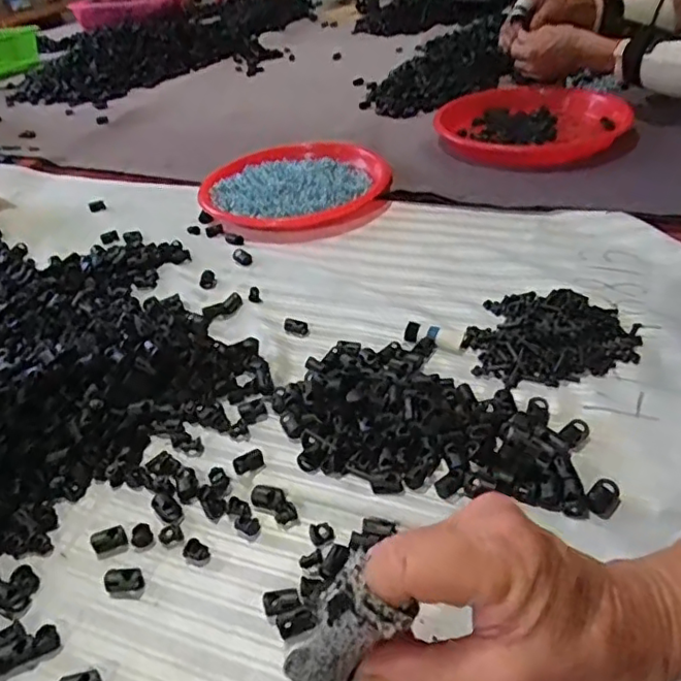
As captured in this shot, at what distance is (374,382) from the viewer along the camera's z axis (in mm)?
457

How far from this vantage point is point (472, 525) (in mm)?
221

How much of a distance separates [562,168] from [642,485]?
42.6cm

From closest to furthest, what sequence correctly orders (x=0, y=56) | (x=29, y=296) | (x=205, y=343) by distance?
(x=205, y=343)
(x=29, y=296)
(x=0, y=56)

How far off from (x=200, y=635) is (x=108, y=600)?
61 mm

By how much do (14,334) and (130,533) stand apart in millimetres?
227

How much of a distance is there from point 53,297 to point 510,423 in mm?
412

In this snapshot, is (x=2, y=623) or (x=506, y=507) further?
(x=2, y=623)

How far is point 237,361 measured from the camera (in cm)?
49.3

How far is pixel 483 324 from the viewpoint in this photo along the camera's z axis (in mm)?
510

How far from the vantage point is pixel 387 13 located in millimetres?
1222

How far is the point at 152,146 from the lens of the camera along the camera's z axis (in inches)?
37.35

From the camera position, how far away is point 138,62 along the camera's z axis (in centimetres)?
112.6

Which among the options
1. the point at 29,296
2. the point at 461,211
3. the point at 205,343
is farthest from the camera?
the point at 461,211

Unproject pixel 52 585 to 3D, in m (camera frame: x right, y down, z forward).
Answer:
(-0.169, 0.144, 0.362)

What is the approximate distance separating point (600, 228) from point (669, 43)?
0.213 meters

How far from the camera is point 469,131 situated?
2.583 feet

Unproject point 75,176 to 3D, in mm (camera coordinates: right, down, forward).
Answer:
(-358, -222, 834)

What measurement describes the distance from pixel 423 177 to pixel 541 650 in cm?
61.5

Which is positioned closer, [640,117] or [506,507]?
[506,507]

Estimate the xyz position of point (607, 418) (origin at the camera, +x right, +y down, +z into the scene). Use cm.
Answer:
(17.9, 5.2, 41.3)

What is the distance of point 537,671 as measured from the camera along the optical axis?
20.6 centimetres

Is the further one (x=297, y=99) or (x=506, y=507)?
(x=297, y=99)
